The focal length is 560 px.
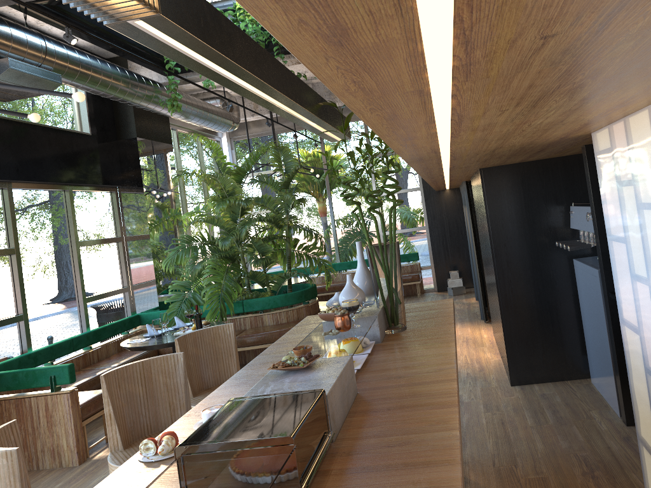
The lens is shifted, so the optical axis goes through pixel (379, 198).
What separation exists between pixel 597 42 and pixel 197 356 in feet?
11.6

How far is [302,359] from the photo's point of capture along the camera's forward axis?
2.17 metres

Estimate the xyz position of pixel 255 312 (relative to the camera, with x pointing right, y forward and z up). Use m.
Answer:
(-1.82, 8.34, -1.68)

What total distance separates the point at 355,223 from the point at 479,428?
25.2ft

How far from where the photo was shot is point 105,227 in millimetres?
7607

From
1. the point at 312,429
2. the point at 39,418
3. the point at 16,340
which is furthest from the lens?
the point at 16,340

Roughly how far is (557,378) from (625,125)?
10.7 ft

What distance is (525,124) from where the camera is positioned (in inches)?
90.9

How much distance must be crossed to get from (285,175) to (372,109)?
694 centimetres

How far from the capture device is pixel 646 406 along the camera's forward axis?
2.88 metres

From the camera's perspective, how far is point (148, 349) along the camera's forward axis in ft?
18.8

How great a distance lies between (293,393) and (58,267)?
19.5 feet

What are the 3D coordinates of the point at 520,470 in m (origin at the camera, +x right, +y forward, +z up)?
(0.90, 3.59, -1.73)

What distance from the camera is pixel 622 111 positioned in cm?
235

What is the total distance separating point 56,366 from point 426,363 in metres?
3.79

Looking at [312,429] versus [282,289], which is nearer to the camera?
[312,429]

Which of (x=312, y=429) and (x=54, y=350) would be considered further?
(x=54, y=350)

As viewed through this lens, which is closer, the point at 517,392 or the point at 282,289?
the point at 517,392

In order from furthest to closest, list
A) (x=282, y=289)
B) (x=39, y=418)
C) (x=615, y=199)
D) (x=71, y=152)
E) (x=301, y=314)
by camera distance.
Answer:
(x=282, y=289), (x=301, y=314), (x=71, y=152), (x=39, y=418), (x=615, y=199)

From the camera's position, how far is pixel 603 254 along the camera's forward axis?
404 cm

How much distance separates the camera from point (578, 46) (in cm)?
114

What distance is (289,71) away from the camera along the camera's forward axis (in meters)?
2.59

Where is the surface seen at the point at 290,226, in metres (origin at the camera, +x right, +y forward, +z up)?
(-1.31, 8.34, -0.41)
